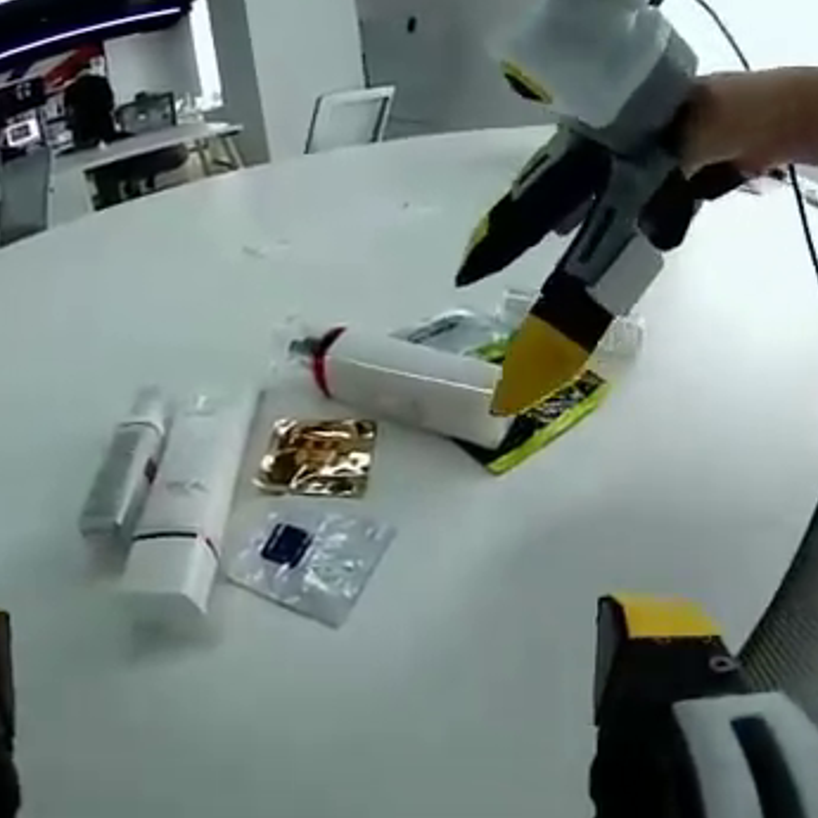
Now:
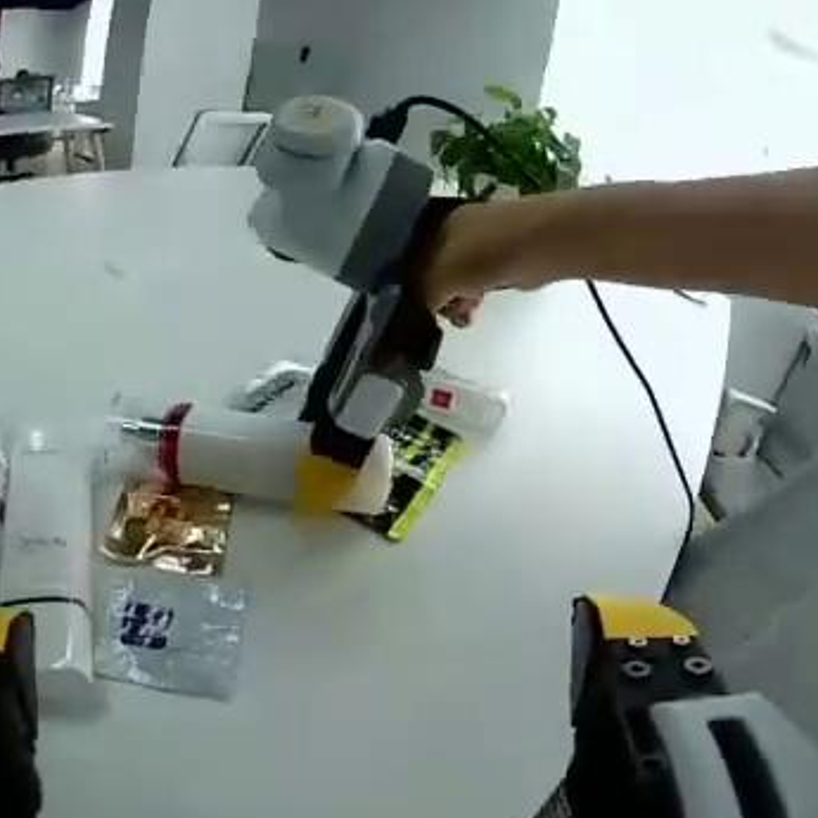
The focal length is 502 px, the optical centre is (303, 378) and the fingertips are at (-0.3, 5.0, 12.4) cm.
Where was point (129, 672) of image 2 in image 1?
[259, 593]
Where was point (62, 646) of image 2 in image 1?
[185, 577]
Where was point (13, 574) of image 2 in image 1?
[151, 516]
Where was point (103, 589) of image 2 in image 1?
[247, 517]
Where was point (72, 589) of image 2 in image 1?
[204, 525]
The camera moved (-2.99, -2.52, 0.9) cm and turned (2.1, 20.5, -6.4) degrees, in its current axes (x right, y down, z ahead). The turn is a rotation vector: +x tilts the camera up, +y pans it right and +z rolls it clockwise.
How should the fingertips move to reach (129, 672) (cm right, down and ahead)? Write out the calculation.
Same point in image 1: (259, 593)
Lens distortion: too large to triangulate
Depth by eye ~ 18.1 cm
Right of the camera ~ -7.6 cm
Down from the camera ~ 12.7 cm
Offset = (right, down, depth) - fingertips = (-7.6, 12.7, 18.1) - (-0.3, 5.0, 12.4) = (-7.3, 7.7, 5.7) cm
Is that point where the fingertips would close? no
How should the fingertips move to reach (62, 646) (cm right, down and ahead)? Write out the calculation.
Same point in image 1: (185, 577)
Lens distortion: too large to triangulate
Depth by eye ~ 16.0 cm
Right of the camera ~ -9.5 cm
Down from the camera ~ 10.5 cm
Offset = (right, down, depth) - fingertips = (-9.5, 10.5, 16.0) - (-0.3, 5.0, 12.4) = (-9.2, 5.5, 3.6) cm
Is that point where the fingertips would close? no
